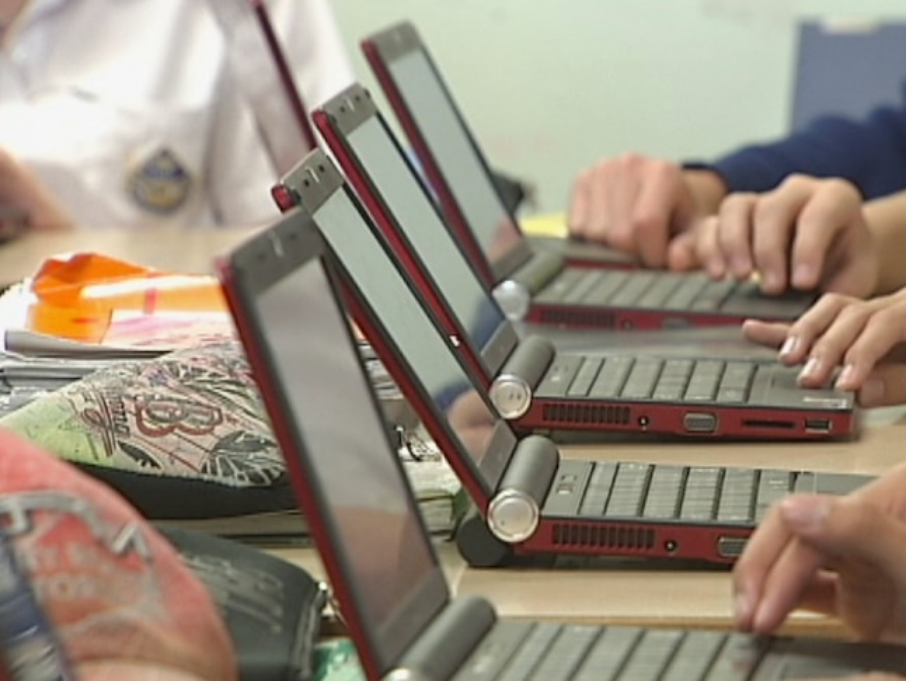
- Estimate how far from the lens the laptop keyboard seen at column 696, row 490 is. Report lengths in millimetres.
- 1572 mm
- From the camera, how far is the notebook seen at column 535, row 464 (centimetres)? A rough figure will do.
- 159 cm
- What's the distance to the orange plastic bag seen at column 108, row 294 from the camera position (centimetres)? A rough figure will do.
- 186 cm
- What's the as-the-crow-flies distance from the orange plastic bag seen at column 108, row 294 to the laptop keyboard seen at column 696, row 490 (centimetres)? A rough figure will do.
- 44 cm
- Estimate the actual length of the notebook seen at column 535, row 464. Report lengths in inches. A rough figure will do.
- 11 in
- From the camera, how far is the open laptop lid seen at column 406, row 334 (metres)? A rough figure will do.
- 1.55 m
